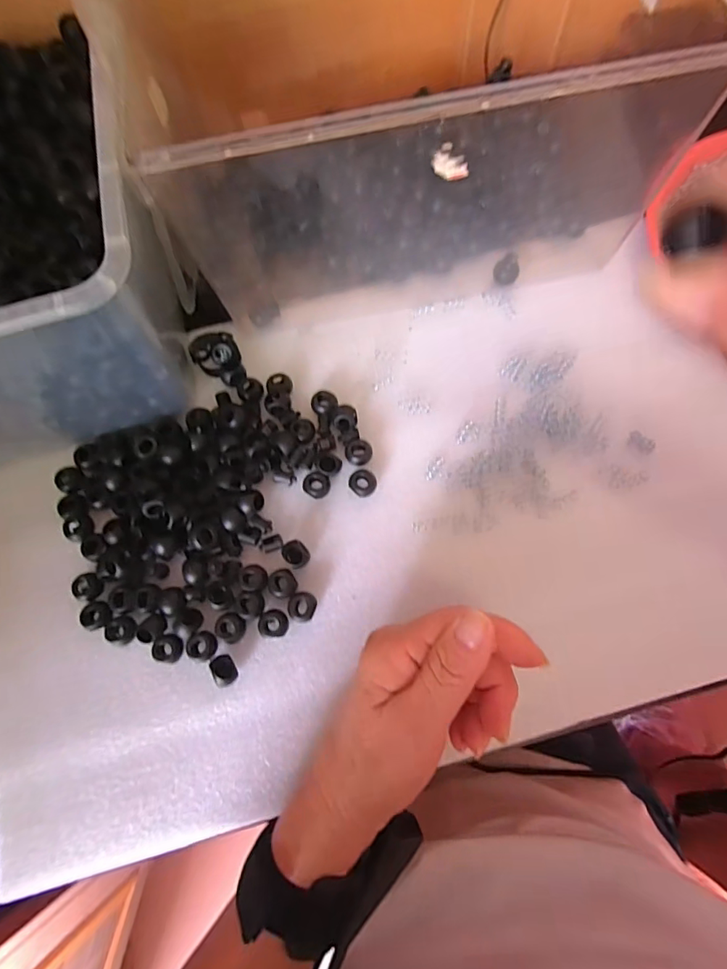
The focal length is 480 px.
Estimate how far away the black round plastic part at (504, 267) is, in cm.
34.5
